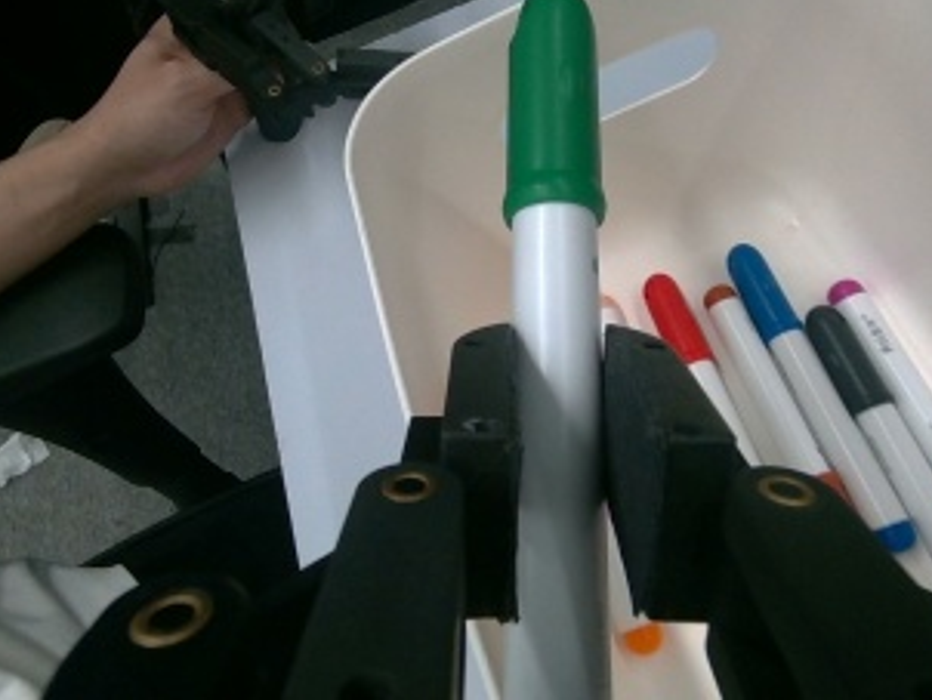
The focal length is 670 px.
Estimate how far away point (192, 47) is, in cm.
31.9
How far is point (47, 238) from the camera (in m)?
0.361
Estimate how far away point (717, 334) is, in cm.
28.9
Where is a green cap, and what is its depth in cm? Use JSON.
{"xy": [550, 47], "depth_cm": 12.5}
